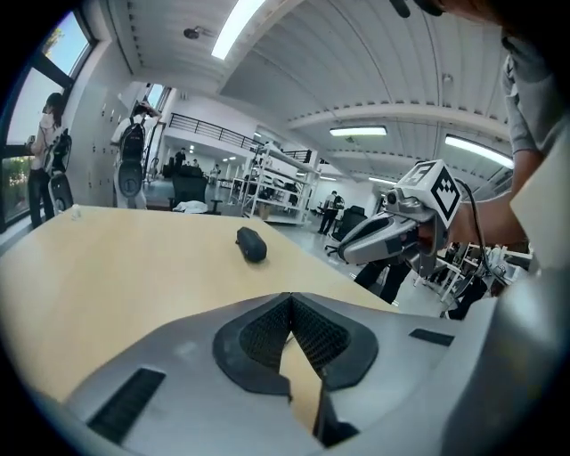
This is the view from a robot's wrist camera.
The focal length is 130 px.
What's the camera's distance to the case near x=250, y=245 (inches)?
Around 13.5 in.

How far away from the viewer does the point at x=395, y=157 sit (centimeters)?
Around 281.9 cm.

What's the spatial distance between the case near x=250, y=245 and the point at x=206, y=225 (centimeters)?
Around 28.2 cm.

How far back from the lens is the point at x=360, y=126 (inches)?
Around 77.2 in.

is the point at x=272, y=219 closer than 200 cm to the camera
No.

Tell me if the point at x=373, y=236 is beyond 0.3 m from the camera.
No.

